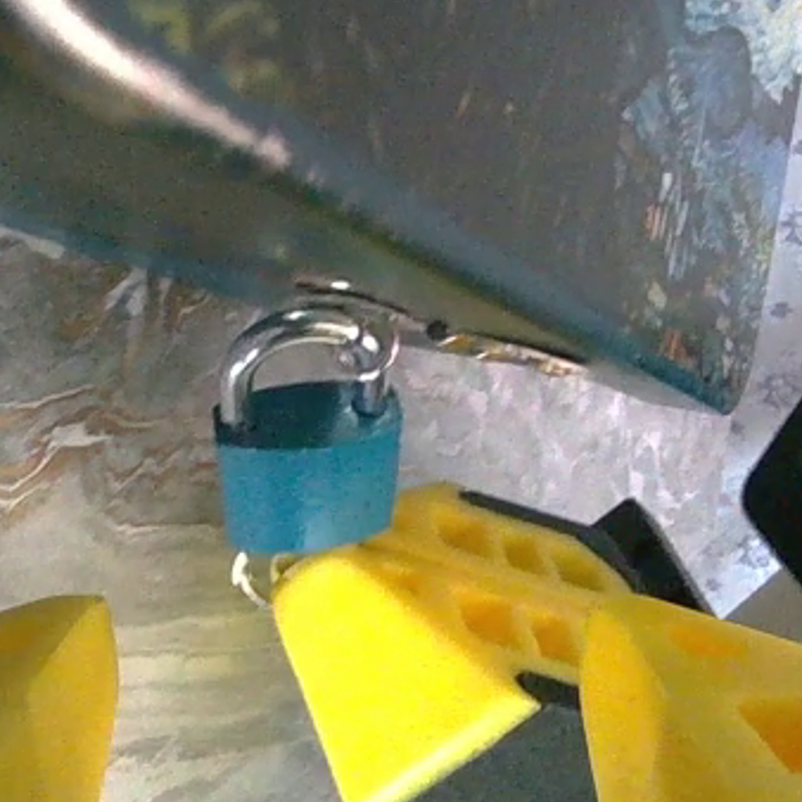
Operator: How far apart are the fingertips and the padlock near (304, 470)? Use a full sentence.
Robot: The Euclidean distance from the gripper fingertips to the padlock near (304, 470) is 0.031 meters.
